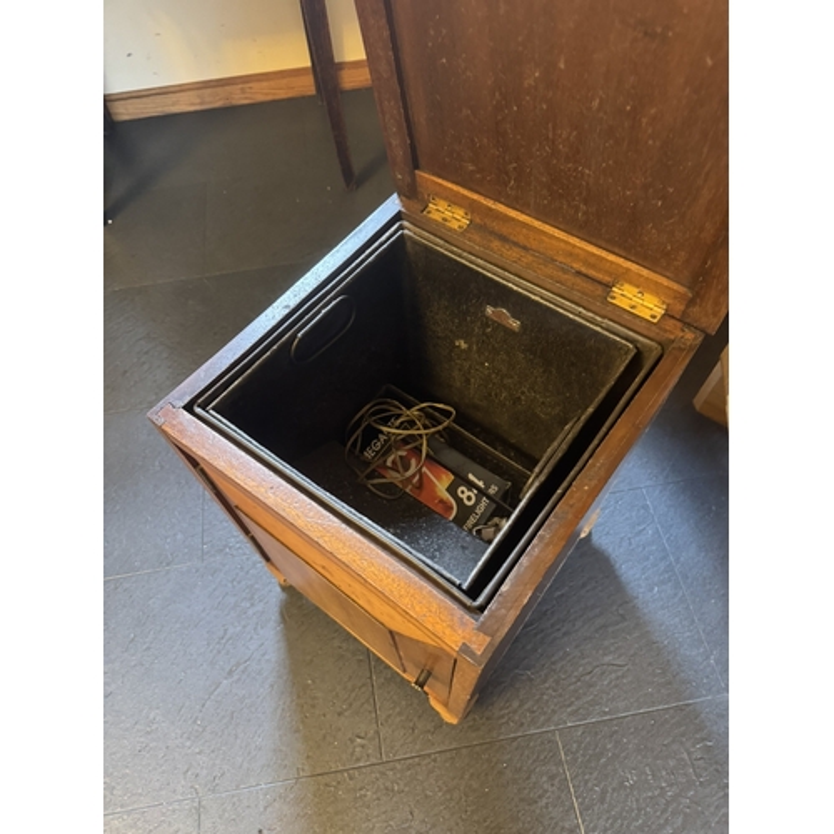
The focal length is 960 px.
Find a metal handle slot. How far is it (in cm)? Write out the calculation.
Pixel: (324, 331)
Endpoints: (292, 359), (352, 301)
Span in pixels = sqrt((352 - 292)^2 + (359 - 301)^2) = 83 px
Actual span: about 8.0 cm
Depth = focal length * actual span / span in pixels = 960 * 8.0 / 83 = 92.5 cm
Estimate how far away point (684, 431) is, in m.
1.304
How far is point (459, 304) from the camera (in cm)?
95.9
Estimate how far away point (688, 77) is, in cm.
68.1
